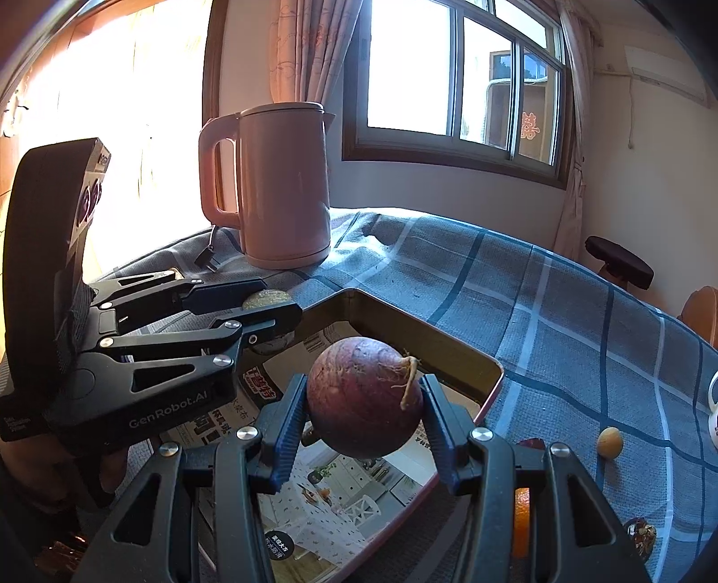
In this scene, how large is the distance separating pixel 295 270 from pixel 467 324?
0.23m

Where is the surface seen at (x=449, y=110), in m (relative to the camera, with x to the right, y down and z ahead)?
(0.454, -1.026, 1.105)

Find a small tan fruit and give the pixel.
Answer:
(609, 442)

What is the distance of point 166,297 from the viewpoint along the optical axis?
133 millimetres

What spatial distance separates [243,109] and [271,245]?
81.1 centimetres

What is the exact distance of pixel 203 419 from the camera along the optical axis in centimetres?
16.2

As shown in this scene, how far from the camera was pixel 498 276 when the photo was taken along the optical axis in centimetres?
32.1

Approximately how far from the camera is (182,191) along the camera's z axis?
0.84m

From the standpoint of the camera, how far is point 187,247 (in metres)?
0.38

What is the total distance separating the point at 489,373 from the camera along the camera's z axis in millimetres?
174

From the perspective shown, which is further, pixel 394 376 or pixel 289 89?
pixel 289 89

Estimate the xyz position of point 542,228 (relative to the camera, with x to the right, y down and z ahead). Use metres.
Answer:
(1.407, -0.625, 1.751)

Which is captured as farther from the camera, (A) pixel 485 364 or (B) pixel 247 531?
(A) pixel 485 364

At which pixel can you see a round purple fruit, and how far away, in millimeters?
(364, 404), 89 millimeters

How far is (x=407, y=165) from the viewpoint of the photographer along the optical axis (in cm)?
112.0

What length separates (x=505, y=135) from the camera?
52.19 inches

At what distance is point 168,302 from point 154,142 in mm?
1067

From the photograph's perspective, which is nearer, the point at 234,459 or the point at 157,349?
the point at 234,459

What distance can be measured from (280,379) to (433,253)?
26.0cm
